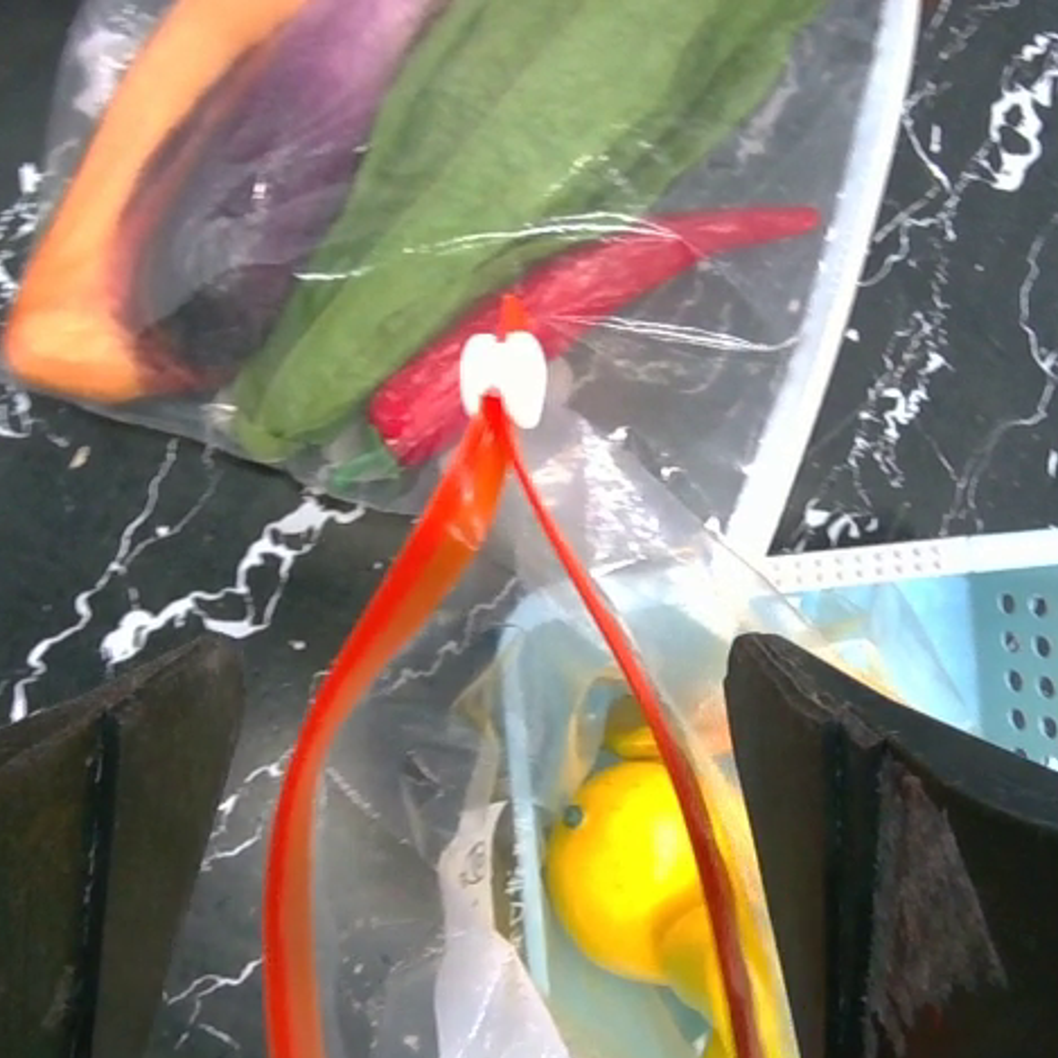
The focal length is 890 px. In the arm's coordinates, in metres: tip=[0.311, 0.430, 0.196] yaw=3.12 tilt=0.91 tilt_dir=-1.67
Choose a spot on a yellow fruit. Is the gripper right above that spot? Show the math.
Yellow fruit: at (619, 851)
Where the gripper would land: (449, 610)
Error right in the image ≈ 0.044 m
Error up in the image ≈ -0.063 m
Image right, in the arm's axes = (cos(yaw), sin(yaw)) = (cos(3.12), sin(3.12)) = (-1.000, 0.022)
Image up, in the arm's axes = (-sin(yaw), cos(yaw)) = (-0.022, -1.000)
Move = error right × image right + error up × image up = 0.044 × (-1.000, 0.022) + (-0.063) × (-0.022, -1.000) = (-0.043, 0.064) m
Target = tip + move = (0.311, 0.430) + (-0.043, 0.064) = (0.268, 0.494) m
Distance to move = √((-0.043)² + 0.064²) = 0.077 m
Lined up (within 0.02 m)? 0.077 ≥ 0.02, so no
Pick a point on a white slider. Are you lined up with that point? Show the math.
White slider: at (504, 366)
Where the gripper would land: (449, 610)
Error right in the image ≈ 0.002 m
Error up in the image ≈ 0.046 m
Image right, in the arm's axes = (cos(yaw), sin(yaw)) = (cos(3.12), sin(3.12)) = (-1.000, 0.022)
Image up, in the arm's axes = (-sin(yaw), cos(yaw)) = (-0.022, -1.000)
Move = error right × image right + error up × image up = 0.002 × (-1.000, 0.022) + 0.046 × (-0.022, -1.000) = (-0.003, -0.046) m
Target = tip + move = (0.311, 0.430) + (-0.003, -0.046) = (0.308, 0.384) m
Distance to move = √((-0.003)² + (-0.046)²) = 0.046 m
Lined up (within 0.02 m)? 0.046 ≥ 0.02, so no
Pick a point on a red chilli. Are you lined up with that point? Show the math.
Red chilli: at (585, 283)
Where the gripper would land: (449, 610)
Error right in the image ≈ 0.042 m
Error up in the image ≈ 0.107 m
Image right, in the arm's axes = (cos(yaw), sin(yaw)) = (cos(3.12), sin(3.12)) = (-1.000, 0.022)
Image up, in the arm's axes = (-sin(yaw), cos(yaw)) = (-0.022, -1.000)
Move = error right × image right + error up × image up = 0.042 × (-1.000, 0.022) + 0.107 × (-0.022, -1.000) = (-0.044, -0.106) m
Target = tip + move = (0.311, 0.430) + (-0.044, -0.106) = (0.267, 0.324) m
Distance to move = √((-0.044)² + (-0.106)²) = 0.115 m
Lined up (within 0.02 m)? 0.115 ≥ 0.02, so no
